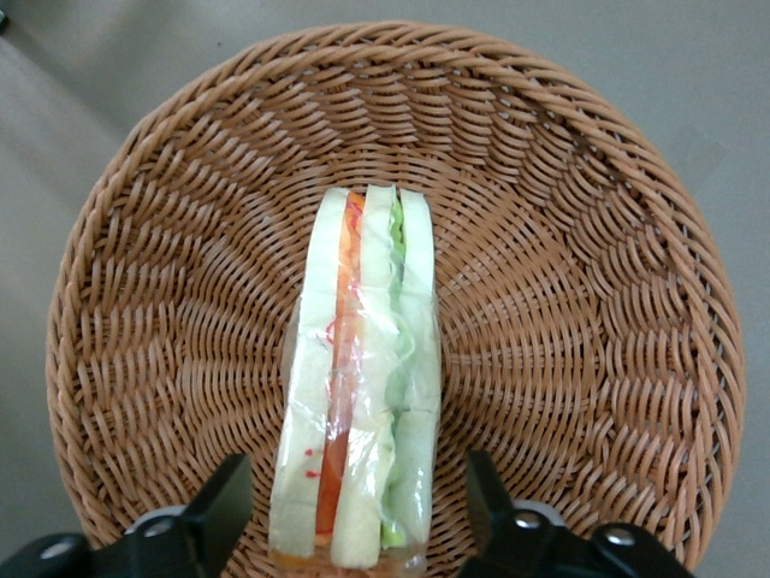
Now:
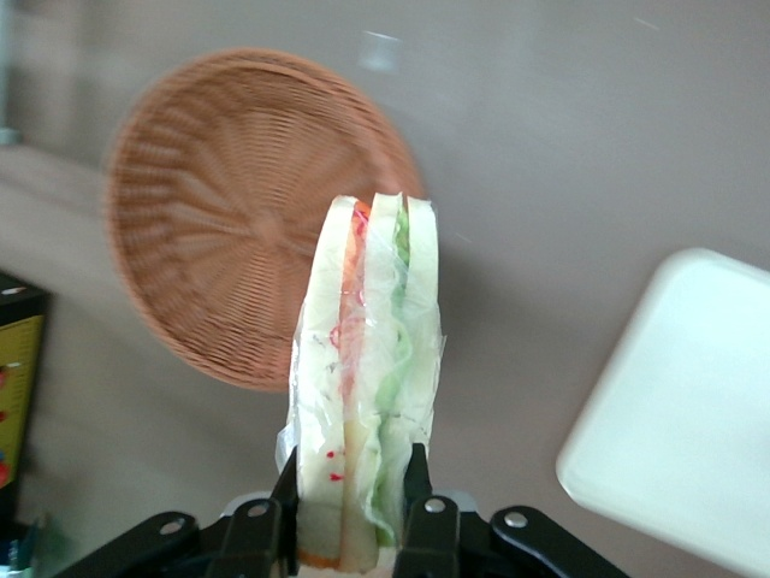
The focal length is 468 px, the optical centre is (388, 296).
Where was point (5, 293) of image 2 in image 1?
out of view
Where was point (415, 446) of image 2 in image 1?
on the gripper
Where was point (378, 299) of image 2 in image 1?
moved
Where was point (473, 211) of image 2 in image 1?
[735, 486]
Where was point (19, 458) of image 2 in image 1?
out of view
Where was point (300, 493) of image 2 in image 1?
on the gripper
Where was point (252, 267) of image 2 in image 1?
hidden
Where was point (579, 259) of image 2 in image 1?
out of view
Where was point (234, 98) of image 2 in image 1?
[415, 125]
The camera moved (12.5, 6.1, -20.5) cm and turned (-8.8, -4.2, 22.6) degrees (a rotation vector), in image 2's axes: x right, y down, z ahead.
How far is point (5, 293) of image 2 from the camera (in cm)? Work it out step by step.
Same point in image 1: out of view, so can't triangulate
Estimated depth ~ 48.4 cm
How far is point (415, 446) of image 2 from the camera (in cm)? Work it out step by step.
Same point in image 1: it moves with the camera, so can't triangulate
Estimated depth ~ 15.0 cm
